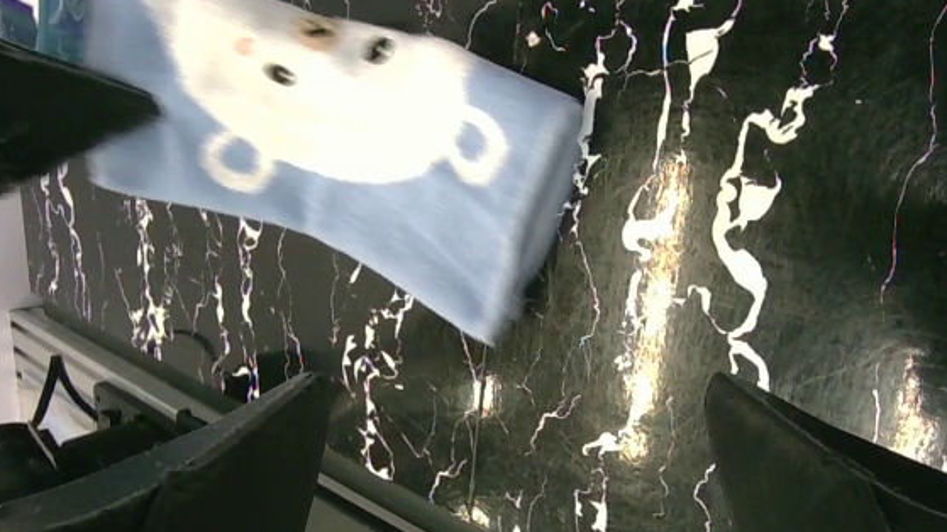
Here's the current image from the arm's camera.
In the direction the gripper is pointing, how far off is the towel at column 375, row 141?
roughly 17.5 centimeters
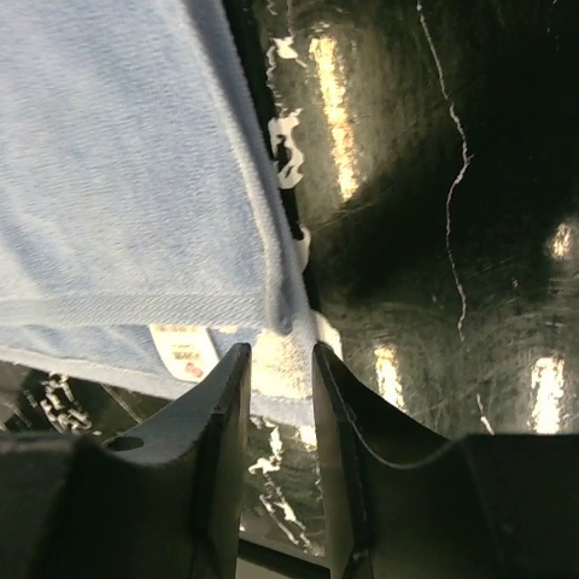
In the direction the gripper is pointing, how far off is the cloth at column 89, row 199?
roughly 6.1 centimeters
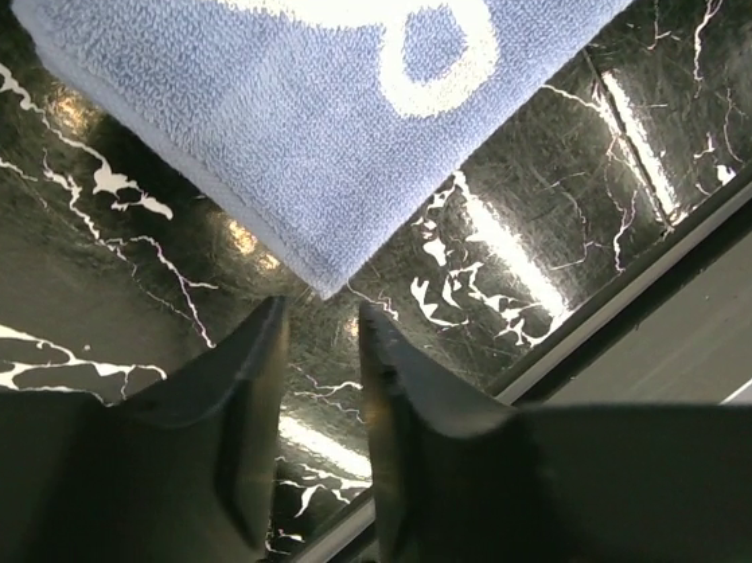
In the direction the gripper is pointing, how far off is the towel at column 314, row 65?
roughly 4.2 centimeters
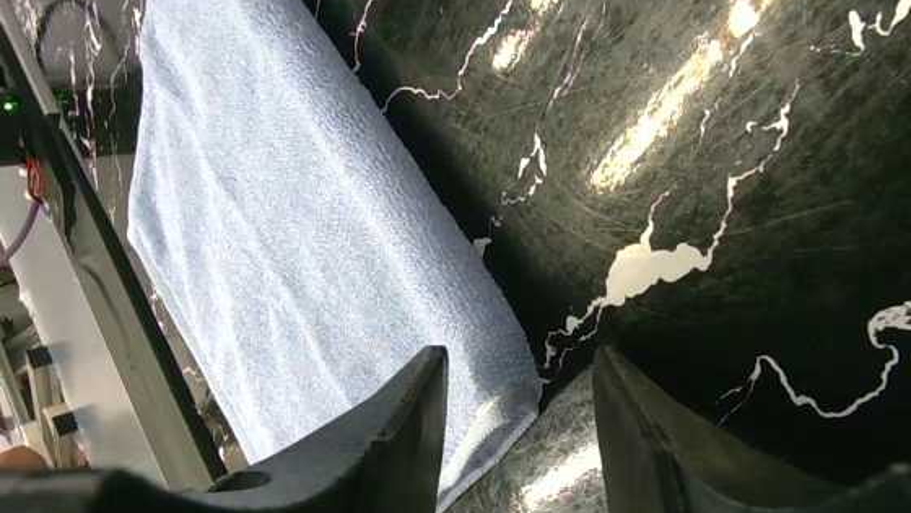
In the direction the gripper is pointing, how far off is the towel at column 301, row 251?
roughly 7.7 centimeters
